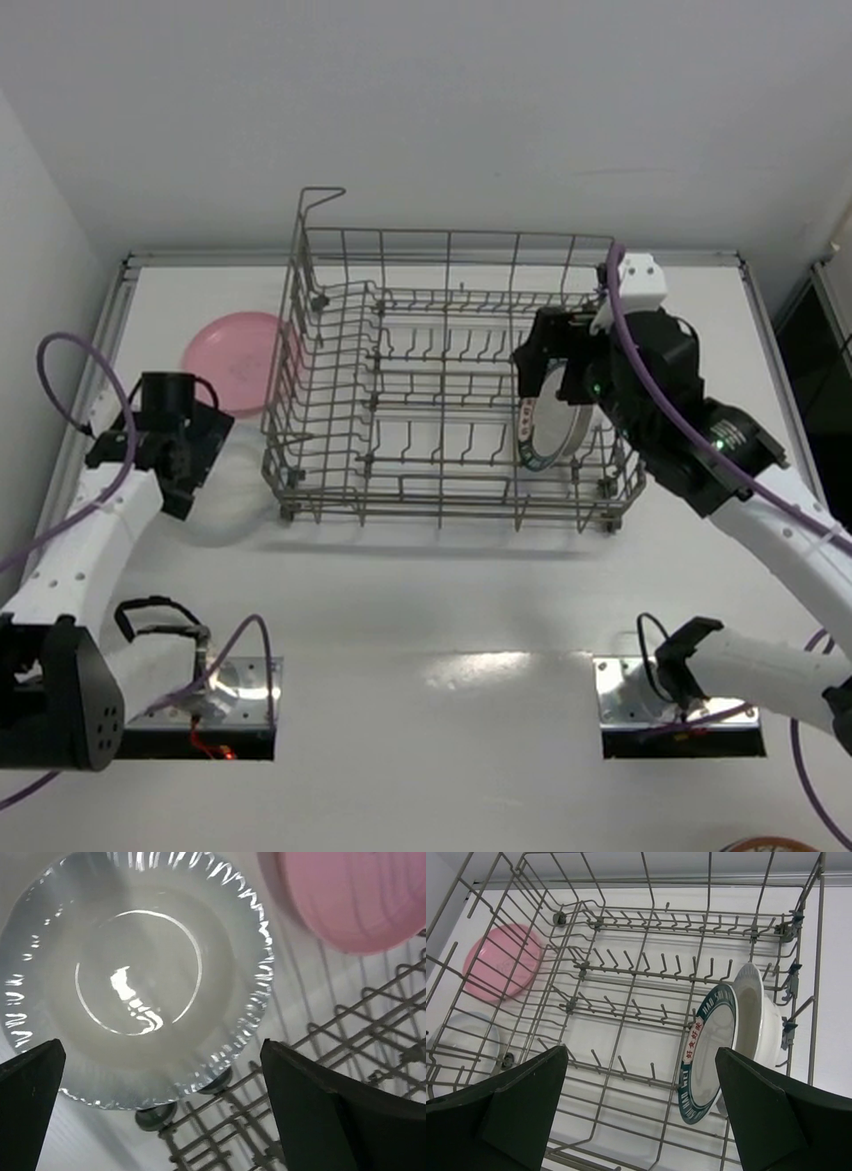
the pink plate near (361, 867) sideways correction	163 millimetres to the right
the pink plate near (361, 867) forward separation from the fingertips along the approach axis	182 millimetres
